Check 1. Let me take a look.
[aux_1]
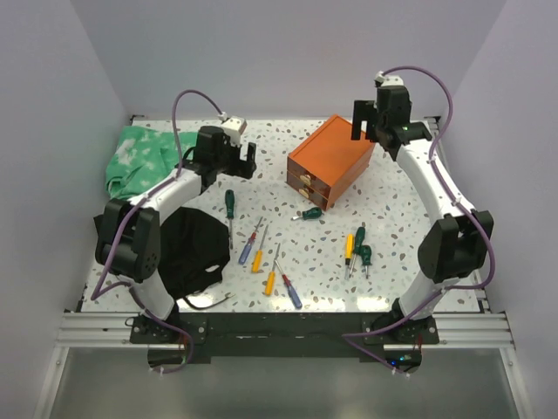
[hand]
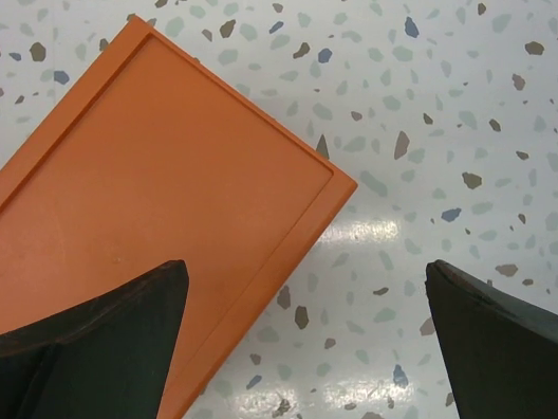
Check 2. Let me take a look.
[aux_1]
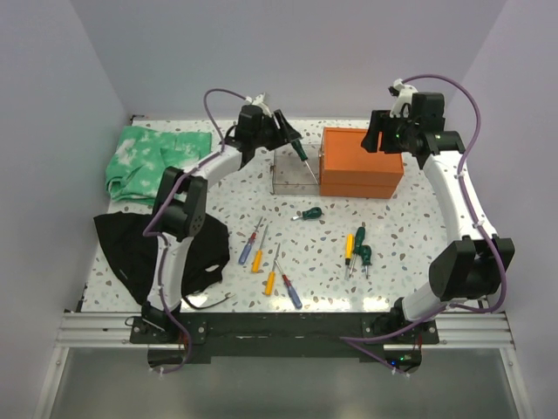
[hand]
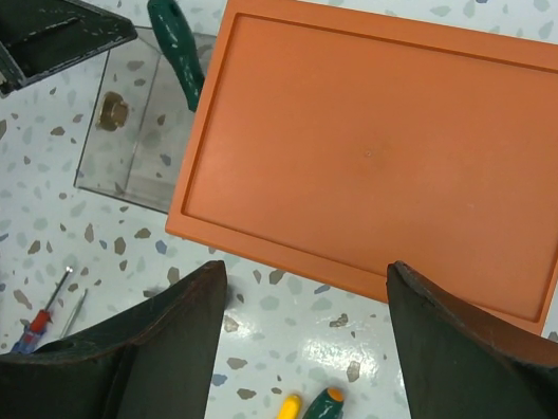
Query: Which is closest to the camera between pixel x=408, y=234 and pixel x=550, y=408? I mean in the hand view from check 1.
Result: Pixel x=550, y=408.
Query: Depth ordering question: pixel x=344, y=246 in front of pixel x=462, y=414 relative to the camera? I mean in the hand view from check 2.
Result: No.
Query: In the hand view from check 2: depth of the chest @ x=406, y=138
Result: 23.7 cm.
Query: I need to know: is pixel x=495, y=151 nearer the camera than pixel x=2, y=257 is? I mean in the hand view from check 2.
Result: Yes.
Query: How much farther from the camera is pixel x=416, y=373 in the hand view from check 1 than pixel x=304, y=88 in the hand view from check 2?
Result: 10.6 cm.
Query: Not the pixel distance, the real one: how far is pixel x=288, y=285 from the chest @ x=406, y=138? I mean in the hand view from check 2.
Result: 21.0 cm.
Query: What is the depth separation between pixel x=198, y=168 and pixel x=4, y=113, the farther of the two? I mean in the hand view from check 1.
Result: 16.0 cm.
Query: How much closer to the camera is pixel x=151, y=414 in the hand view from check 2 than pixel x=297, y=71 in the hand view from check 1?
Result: 31.4 cm.
